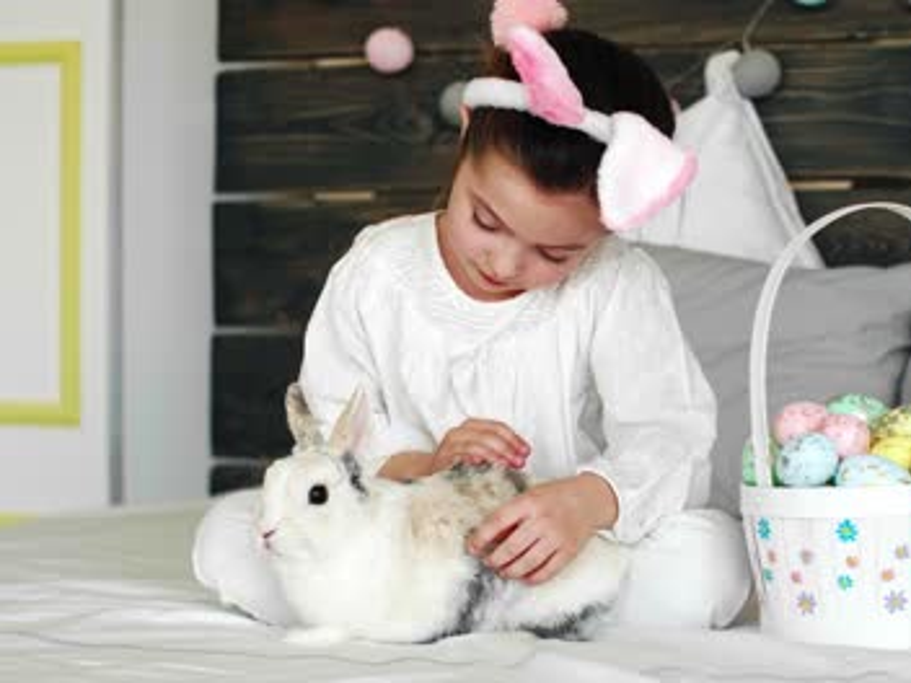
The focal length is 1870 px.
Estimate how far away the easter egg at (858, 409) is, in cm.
157.1
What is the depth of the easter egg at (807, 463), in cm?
146.2
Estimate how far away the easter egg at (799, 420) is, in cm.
152.6
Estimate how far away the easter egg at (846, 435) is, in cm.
149.2
